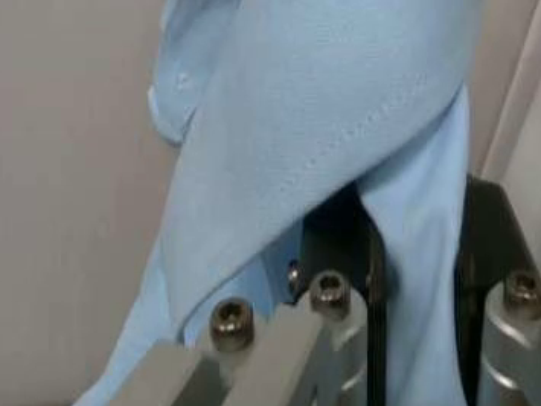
What is the depth value of the spot at (58, 280)? Answer in a sentence. Answer: As far as I can tell, the spot at (58, 280) is 589 mm from the camera.
What is the depth value of the spot at (32, 22)? Answer in a sentence. Answer: As far as I can tell, the spot at (32, 22) is 477 mm from the camera.
What is the depth value of the spot at (119, 174)? Answer in a sentence. Answer: As far as I can tell, the spot at (119, 174) is 556 mm from the camera.
What is the depth value of the spot at (107, 238)? Answer in a sentence. Answer: As far as I can tell, the spot at (107, 238) is 581 mm from the camera.
